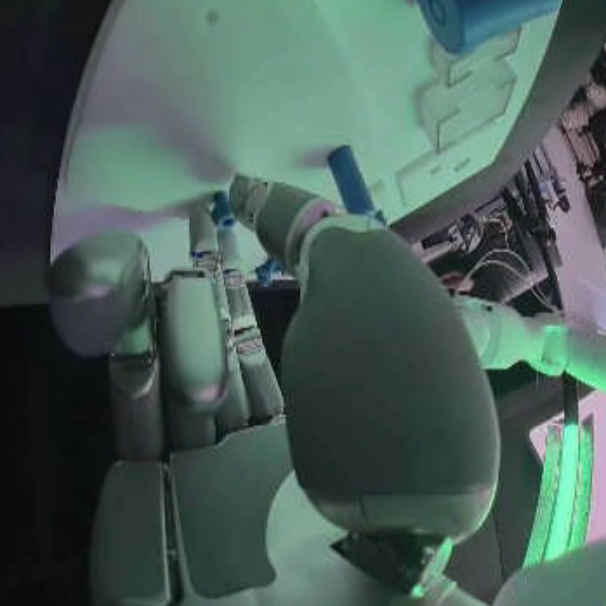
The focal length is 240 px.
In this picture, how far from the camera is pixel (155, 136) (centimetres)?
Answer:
7.9
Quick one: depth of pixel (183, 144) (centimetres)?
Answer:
9.1
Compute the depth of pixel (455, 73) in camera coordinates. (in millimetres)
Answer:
89
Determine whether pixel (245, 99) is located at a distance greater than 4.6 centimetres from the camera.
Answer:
yes
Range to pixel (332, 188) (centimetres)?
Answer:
18.3
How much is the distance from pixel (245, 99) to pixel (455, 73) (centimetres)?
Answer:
11.5
